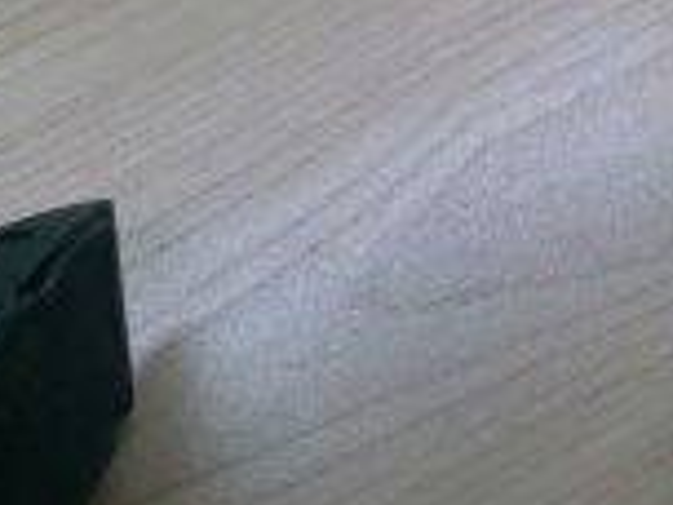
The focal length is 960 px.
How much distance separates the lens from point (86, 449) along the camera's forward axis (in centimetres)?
8.5

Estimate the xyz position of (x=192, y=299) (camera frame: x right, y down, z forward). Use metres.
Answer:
(-0.016, 0.005, 0.113)

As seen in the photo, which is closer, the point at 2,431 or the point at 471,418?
the point at 2,431

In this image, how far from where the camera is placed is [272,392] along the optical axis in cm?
10.8

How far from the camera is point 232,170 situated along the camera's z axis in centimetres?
12.0

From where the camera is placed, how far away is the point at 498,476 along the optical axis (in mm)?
103

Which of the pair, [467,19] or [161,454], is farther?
[467,19]

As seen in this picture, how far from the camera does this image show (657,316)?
109 millimetres

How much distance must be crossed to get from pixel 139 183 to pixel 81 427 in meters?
0.043

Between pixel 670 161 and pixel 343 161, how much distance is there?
4.1 centimetres

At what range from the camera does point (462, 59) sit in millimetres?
125

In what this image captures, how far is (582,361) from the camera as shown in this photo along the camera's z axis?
10.7 cm

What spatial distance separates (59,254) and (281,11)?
2.33 inches

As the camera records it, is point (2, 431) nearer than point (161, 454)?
Yes

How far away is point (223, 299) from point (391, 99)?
33mm

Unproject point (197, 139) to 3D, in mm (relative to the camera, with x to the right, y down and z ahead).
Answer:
(-17, -14, 122)

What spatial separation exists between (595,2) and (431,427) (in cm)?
6.3

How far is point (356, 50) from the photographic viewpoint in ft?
0.414

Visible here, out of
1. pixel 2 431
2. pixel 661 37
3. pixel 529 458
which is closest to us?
pixel 2 431

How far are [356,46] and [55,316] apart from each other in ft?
0.205

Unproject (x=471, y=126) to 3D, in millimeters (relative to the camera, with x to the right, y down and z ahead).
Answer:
(17, -16, 120)

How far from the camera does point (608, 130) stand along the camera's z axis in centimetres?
11.9

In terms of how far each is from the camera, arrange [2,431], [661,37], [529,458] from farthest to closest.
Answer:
1. [661,37]
2. [529,458]
3. [2,431]
